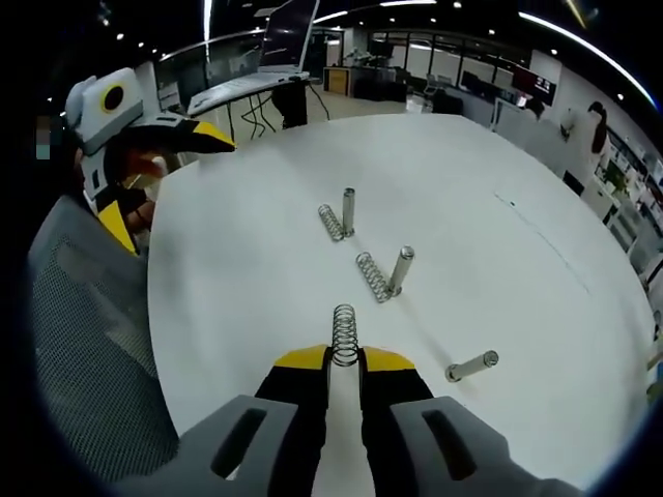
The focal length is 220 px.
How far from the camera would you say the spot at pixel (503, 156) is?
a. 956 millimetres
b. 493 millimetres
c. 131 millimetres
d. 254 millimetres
b.
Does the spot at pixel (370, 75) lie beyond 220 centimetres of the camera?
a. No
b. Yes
b.
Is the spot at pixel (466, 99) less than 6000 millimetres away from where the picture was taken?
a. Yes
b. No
a.
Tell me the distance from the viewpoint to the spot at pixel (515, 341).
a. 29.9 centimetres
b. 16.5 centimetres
b.
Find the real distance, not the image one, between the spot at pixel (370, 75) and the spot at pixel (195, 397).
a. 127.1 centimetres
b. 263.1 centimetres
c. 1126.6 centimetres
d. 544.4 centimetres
d.
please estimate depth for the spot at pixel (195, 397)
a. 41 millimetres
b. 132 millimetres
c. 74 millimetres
b.
